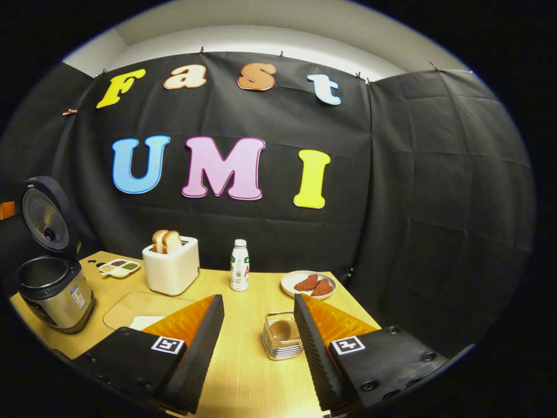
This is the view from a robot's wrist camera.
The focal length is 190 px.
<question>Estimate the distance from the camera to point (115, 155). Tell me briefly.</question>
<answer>Roughly 61.8 centimetres.</answer>
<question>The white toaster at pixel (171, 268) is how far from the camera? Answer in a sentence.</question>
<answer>It's about 44.5 centimetres away.</answer>
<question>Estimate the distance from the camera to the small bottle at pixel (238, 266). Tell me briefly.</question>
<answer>Roughly 56.7 centimetres.</answer>
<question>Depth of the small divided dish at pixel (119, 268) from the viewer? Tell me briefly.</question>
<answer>Close to 48.1 centimetres.</answer>
